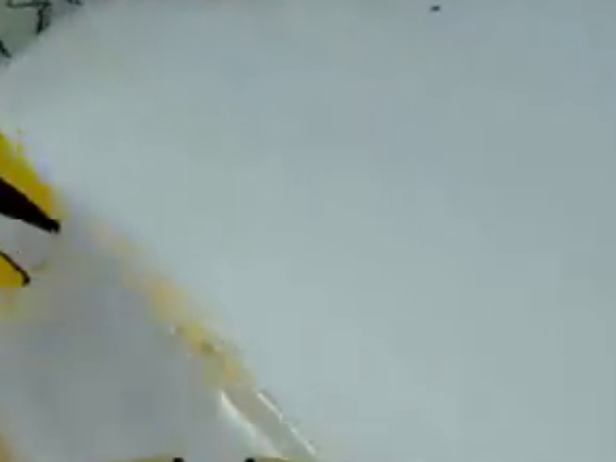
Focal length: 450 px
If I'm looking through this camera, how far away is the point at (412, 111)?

About 43.1 cm.

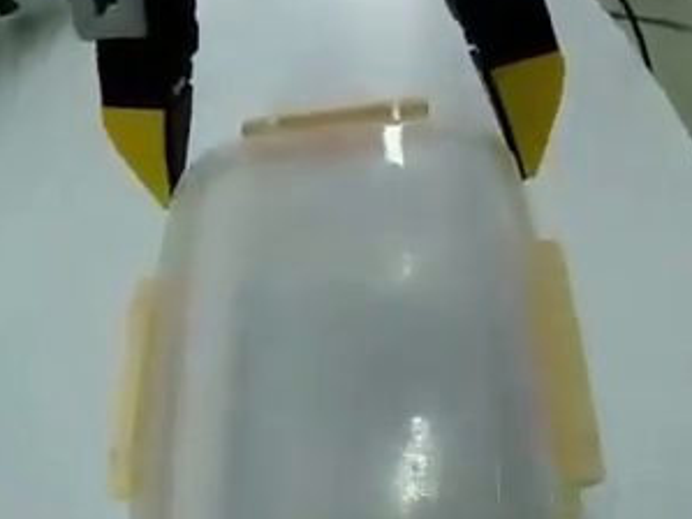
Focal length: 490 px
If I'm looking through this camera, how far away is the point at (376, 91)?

About 28.1 cm.

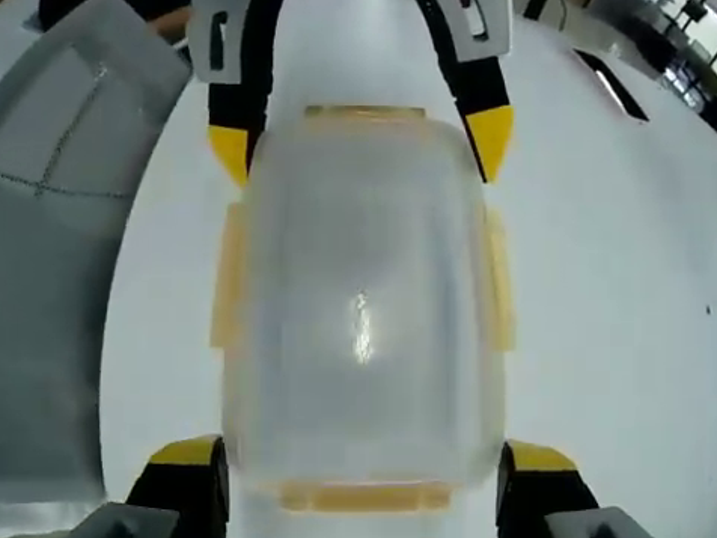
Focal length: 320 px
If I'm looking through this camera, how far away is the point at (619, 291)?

About 19.8 cm.

